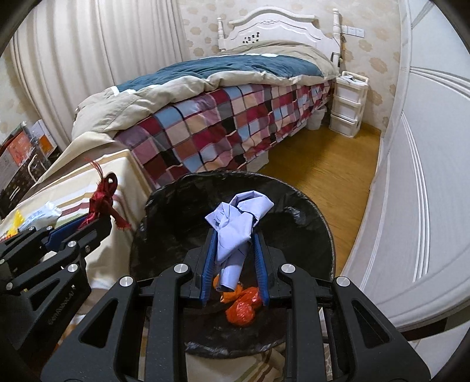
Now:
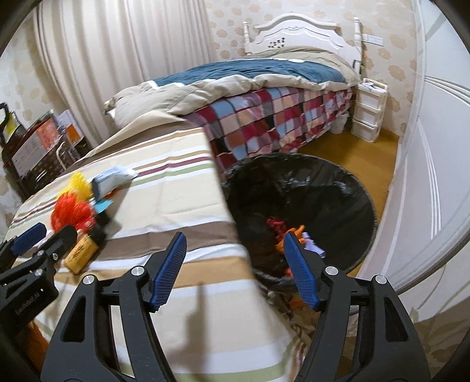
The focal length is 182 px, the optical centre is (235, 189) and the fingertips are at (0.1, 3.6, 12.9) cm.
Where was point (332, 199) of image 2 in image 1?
[284, 227]
